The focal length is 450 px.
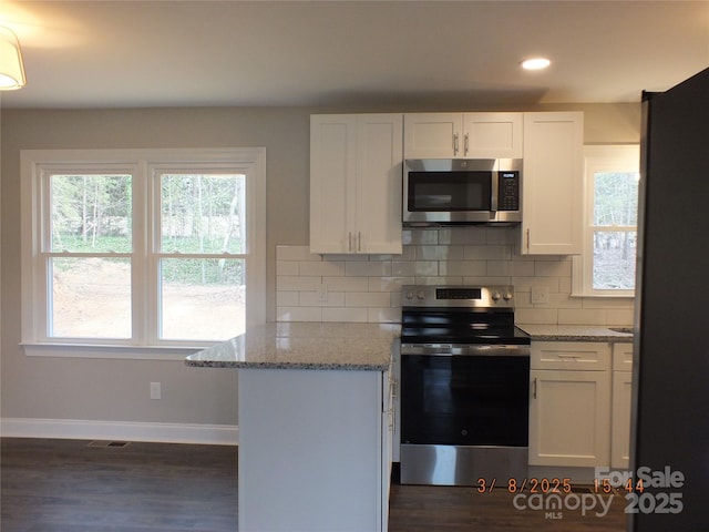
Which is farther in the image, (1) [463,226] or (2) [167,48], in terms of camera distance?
(1) [463,226]

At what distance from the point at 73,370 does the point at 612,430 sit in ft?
11.6

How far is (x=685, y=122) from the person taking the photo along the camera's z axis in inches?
33.7

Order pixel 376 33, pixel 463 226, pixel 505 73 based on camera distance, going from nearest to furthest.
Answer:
pixel 376 33 → pixel 505 73 → pixel 463 226

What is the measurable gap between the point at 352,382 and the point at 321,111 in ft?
6.45

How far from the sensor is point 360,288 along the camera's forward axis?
3031 millimetres

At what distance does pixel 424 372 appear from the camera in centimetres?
250

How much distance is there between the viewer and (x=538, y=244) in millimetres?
2699

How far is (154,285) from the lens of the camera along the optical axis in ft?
10.3

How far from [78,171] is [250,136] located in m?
1.28

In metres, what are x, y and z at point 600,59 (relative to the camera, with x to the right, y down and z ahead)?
(1.25, -1.04, 2.25)

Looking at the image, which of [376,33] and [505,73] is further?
[505,73]

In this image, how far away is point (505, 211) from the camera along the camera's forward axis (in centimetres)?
264

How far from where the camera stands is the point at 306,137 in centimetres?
304

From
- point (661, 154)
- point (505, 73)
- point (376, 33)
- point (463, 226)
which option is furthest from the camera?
point (463, 226)

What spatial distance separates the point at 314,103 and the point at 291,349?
68.3 inches

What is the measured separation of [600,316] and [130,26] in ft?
10.3

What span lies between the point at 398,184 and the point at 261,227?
989 mm

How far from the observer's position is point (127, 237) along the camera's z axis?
3158 mm

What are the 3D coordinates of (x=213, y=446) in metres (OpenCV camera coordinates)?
(-0.97, 1.23, 3.05)

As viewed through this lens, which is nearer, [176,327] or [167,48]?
[167,48]

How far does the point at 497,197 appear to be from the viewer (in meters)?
2.63

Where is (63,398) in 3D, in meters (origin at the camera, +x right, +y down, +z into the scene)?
(-2.07, 0.94, 3.18)
